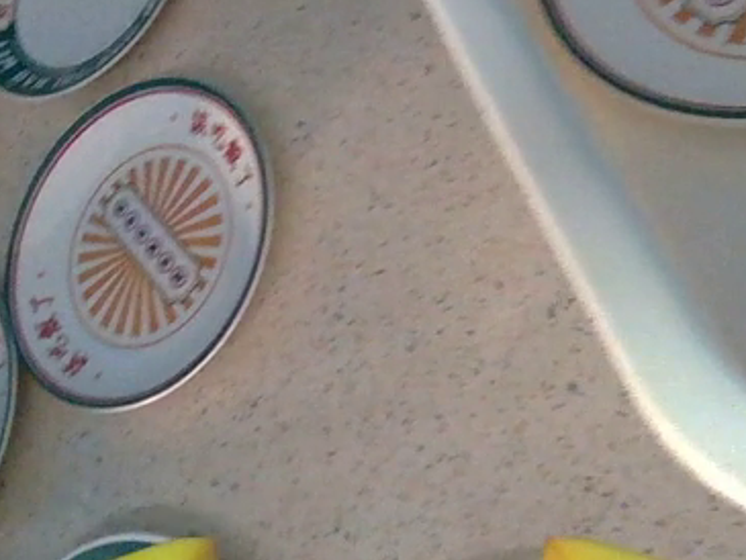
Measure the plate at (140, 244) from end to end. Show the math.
Physical size ≈ 17.6 cm
Endpoints: (71, 402), (206, 88)
Size in the image = √((206 − 71)² + (402 − 88)²) = 342 px
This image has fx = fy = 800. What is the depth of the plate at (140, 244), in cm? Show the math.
Depth = focal length × physical size / size in the image = 800 × 17.6 / 342 = 41.2 cm
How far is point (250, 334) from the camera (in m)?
0.385
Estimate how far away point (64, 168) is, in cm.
45.8
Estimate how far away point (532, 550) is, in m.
0.300
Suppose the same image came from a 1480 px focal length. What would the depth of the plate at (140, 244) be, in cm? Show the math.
Depth = focal length × physical size / size in the image = 1480 × 17.6 / 342 = 76.2 cm
